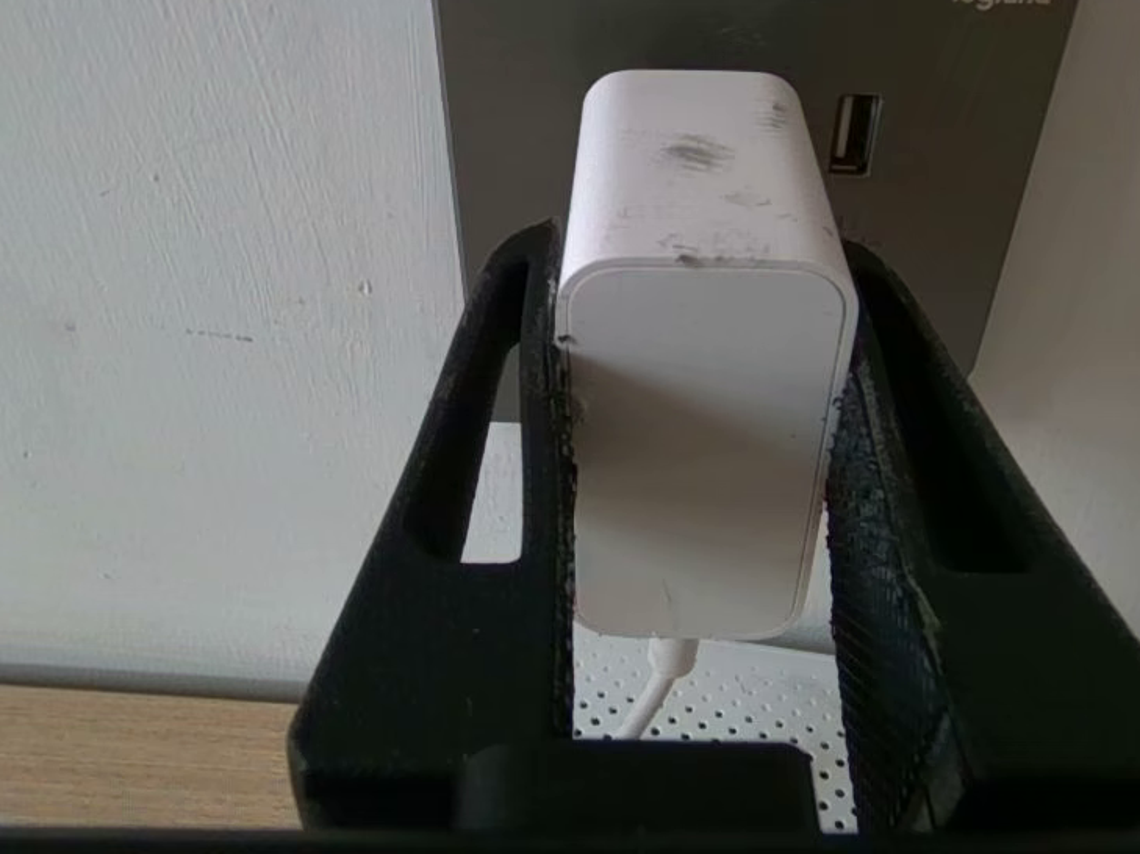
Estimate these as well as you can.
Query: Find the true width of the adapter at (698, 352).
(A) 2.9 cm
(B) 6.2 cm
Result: A
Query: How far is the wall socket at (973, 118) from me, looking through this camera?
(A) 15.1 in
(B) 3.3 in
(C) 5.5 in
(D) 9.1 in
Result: C
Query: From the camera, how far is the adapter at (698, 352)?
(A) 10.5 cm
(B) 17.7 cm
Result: A
